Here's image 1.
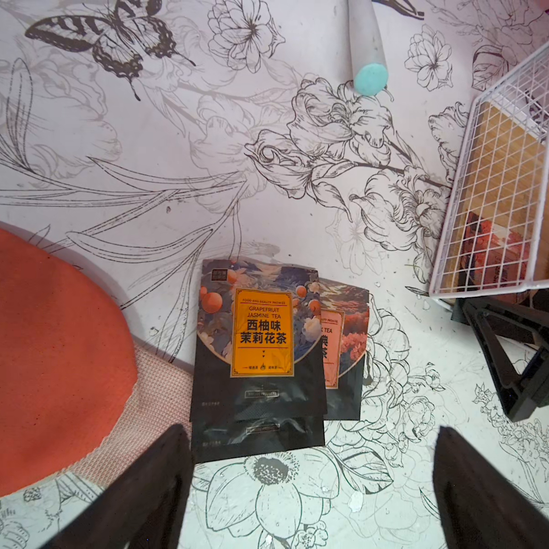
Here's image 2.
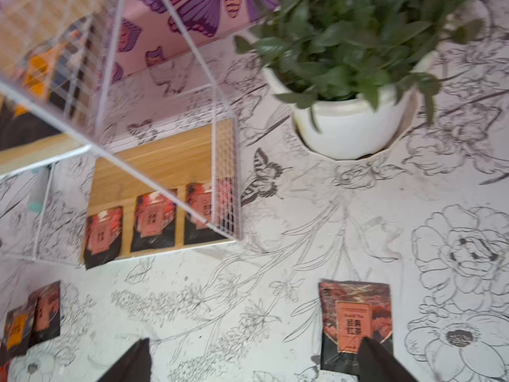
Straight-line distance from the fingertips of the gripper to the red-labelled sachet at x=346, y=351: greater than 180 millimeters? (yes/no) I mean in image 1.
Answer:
no
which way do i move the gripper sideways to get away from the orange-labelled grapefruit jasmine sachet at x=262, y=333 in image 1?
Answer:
right
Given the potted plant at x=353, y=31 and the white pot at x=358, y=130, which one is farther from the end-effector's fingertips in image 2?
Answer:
the white pot
